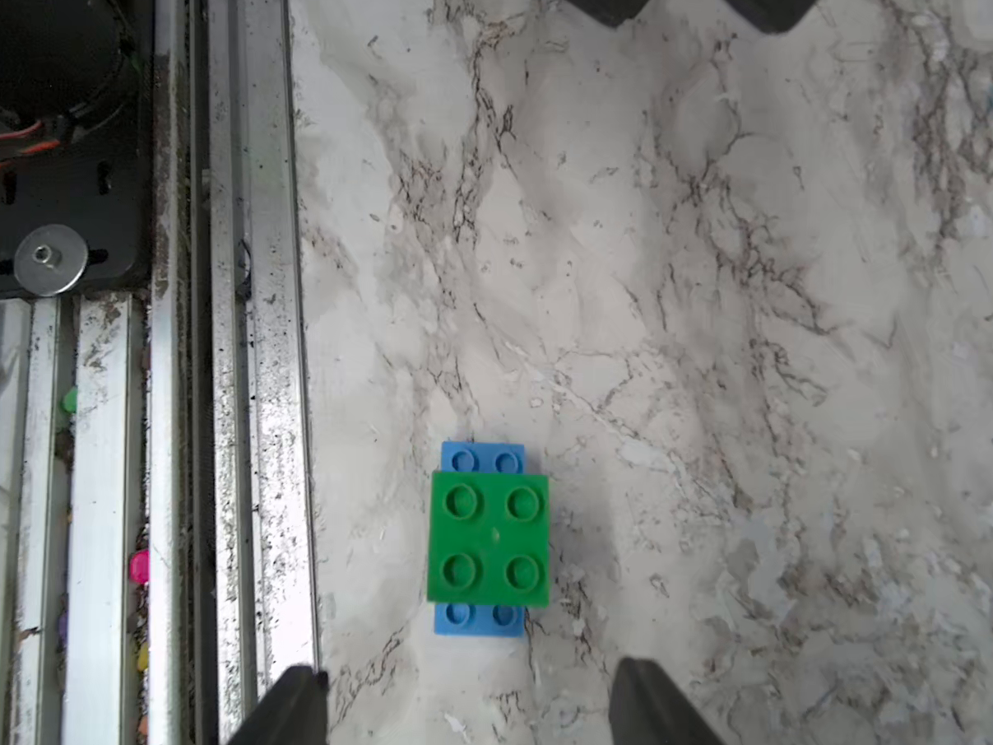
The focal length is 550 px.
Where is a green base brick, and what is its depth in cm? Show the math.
Pixel: (487, 509)
Edge pixels: (429, 537), (548, 542)
Size in pixels = sqrt((548 - 429)^2 + (542 - 537)^2) = 119 px
Physical size ≈ 3.1 cm
Depth = focal length * physical size / size in pixels = 550 * 3.1 / 119 = 14.3 cm
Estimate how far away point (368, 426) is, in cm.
23.0
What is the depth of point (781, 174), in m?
0.26
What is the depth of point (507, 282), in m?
0.24
